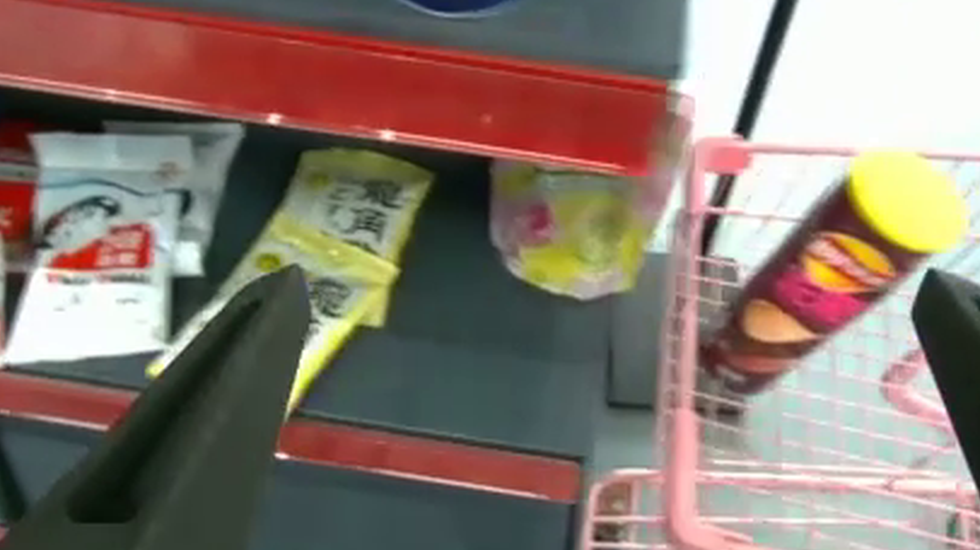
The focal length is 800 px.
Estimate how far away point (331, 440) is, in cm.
67.3
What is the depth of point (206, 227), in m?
0.742
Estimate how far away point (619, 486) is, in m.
1.076
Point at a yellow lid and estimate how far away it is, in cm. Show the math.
Pixel: (906, 199)
Endpoints: (852, 161), (960, 238)
Apparent size = sqrt((960 - 852)^2 + (238 - 161)^2) = 133 px
Physical size ≈ 7.1 cm
Depth = focal length * physical size / apparent size = 800 * 7.1 / 133 = 42.7 cm
